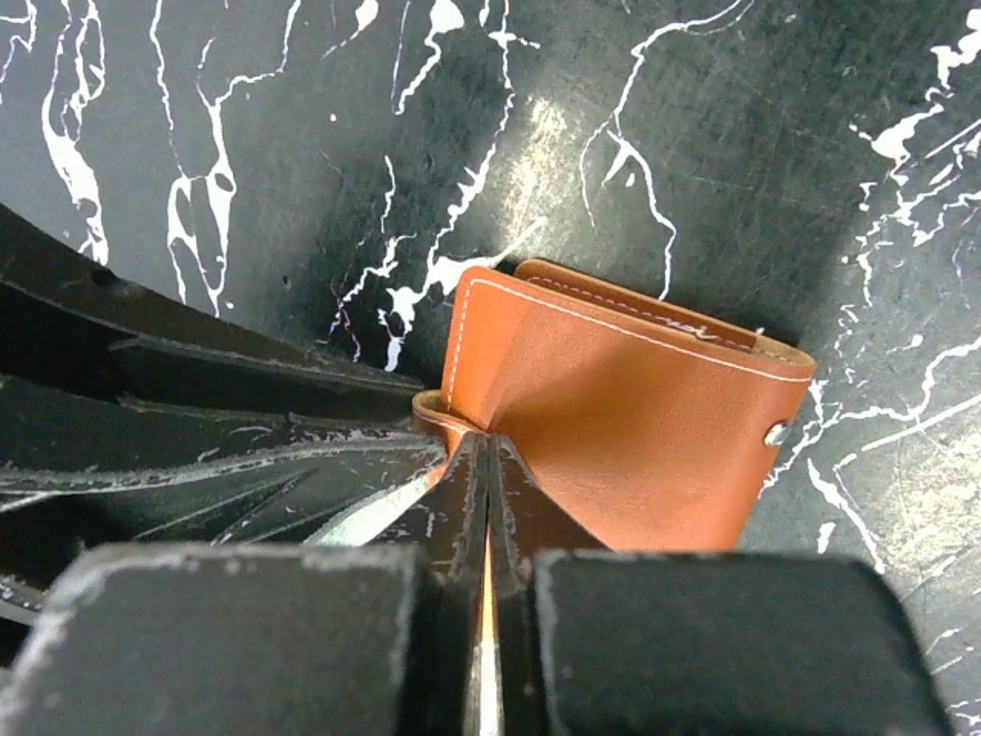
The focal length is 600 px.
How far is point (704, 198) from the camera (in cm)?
12.8
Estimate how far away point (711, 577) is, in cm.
3.4
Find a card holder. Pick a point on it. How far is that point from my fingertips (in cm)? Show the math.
Where the fingertips would meet: pixel (489, 452), depth ≈ 14.9 cm
Card holder: pixel (646, 410), depth ≈ 13.2 cm
Ahead = object depth - fingertip depth = 13.2 - 14.9 = -1.7 cm
Right of the fingertips ≈ 3.5 cm
Down from the fingertips ≈ -1.2 cm
Straight-line distance = sqrt(ahead^2 + right^2 + down^2) = sqrt((-1.7)^2 + 3.5^2 + (-1.2)^2) = 4.1 cm
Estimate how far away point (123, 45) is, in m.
0.171
